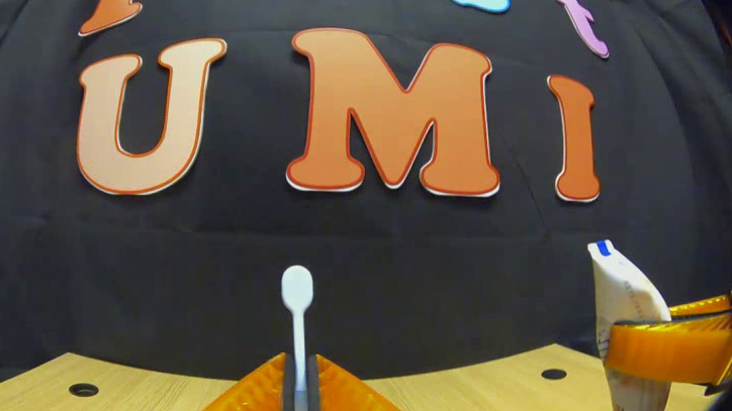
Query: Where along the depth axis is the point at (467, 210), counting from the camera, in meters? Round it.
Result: about 0.61m
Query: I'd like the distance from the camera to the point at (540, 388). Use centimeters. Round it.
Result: about 44cm
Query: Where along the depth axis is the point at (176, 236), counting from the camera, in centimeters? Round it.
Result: about 49cm
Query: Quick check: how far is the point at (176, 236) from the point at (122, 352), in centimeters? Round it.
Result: about 31cm
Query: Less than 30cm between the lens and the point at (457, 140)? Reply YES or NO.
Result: NO
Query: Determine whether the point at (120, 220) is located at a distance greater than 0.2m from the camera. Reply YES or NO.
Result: YES
